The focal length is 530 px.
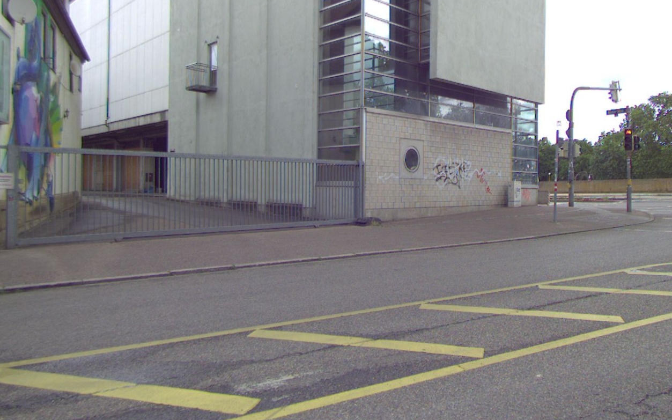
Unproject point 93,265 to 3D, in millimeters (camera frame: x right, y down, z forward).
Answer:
(-4059, 884, 9184)

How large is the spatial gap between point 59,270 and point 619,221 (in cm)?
1526

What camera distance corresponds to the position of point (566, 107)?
25.6 metres

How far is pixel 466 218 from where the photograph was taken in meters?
17.1

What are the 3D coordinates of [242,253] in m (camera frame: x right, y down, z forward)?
(-1.81, 0.81, 10.48)

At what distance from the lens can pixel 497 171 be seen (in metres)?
23.1

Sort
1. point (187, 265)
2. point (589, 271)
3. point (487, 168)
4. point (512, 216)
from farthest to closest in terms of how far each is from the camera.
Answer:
1. point (487, 168)
2. point (512, 216)
3. point (187, 265)
4. point (589, 271)

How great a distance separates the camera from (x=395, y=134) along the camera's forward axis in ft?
60.9

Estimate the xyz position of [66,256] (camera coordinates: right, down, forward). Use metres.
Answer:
(-4.76, 0.78, 9.73)

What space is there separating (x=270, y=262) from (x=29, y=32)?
404 inches

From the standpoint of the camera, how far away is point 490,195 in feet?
74.9

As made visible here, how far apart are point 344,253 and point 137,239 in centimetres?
467

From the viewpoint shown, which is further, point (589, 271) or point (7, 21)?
point (7, 21)

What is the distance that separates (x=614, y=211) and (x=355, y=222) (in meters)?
9.91

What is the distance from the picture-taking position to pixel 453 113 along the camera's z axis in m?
20.8

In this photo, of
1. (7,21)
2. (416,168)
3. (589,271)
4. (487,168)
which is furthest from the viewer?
(487,168)

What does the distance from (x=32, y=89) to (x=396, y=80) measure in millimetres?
11834

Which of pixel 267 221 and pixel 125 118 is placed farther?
pixel 125 118

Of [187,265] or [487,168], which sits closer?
[187,265]

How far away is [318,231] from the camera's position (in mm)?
13745

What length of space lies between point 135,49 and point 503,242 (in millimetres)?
30470

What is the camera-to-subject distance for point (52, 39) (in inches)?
722

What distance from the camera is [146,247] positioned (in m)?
10.9
